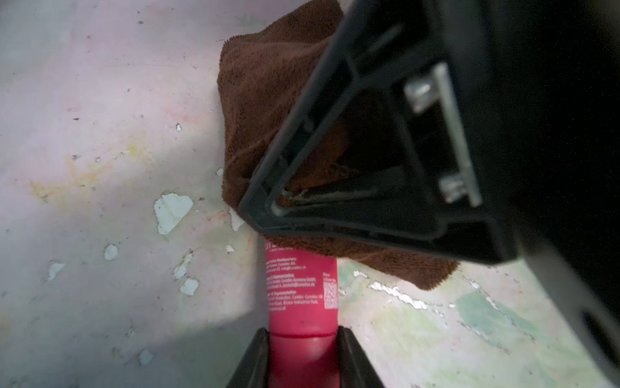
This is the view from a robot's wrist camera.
Query: how much further back is the point at (496,356) compared to the point at (310,352)
(Unit: inches)
Result: 1.1
Query: Is the point at (124,161) more distant from the camera than 6in? (Y/N)
Result: N
Query: What is the depth value of the point at (113,144) (inches)?
Result: 4.5
Query: How far away from the viewer does the point at (46,18) sit (inches)?
Result: 5.2
